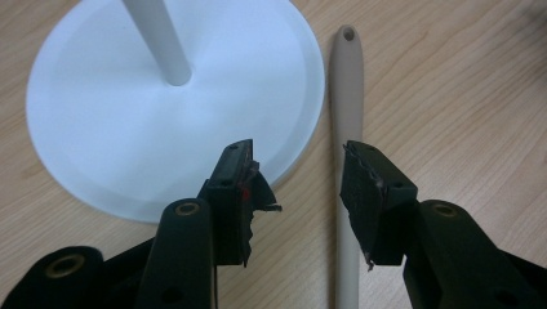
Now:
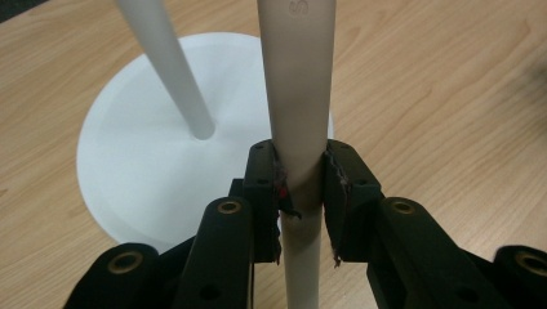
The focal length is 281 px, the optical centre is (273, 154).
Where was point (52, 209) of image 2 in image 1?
[0, 169]
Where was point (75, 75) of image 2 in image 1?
[16, 13]
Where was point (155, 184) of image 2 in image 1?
[124, 137]
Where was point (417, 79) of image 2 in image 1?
[412, 21]
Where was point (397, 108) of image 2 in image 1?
[392, 52]
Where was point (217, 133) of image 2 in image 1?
[194, 78]
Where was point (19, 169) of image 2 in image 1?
out of view
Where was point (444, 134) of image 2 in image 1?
[441, 79]
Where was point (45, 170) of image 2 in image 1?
out of view
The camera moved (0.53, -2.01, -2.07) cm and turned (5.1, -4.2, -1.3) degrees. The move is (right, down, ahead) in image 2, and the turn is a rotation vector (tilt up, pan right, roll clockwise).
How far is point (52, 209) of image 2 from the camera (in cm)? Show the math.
Same point in image 1: (0, 169)
Lens distortion: small
With the camera's turn undone = (0, 169) rotated by (-5.1, 4.2, 1.3) degrees = (35, 187)
Disparity in y = 187 - 209 = -22 px
Pixels from centre = 187 - 154 = 33 px
Depth = (focal length × move down - pixels from centre × move ahead) / disparity = (281 × (-2.01) - 33 × (-2.07)) / (-22) = (-564.81 - (-68.31)) / (-22) = -496.5 / (-22) = 22.6 cm
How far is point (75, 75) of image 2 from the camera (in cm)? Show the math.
Same point in image 1: (16, 13)
Lens distortion: small
With the camera's turn undone = (16, 13) rotated by (-5.1, 4.2, 1.3) degrees = (63, 45)
Disparity in y = 45 - 75 = -30 px
Pixels from centre = 45 - 154 = -109 px
Depth = (focal length × move down - pixels from centre × move ahead) / disparity = (281 × (-2.01) - (-109) × (-2.07)) / (-30) = (-564.81 - 225.63) / (-30) = -790.44 / (-30) = 26.3 cm
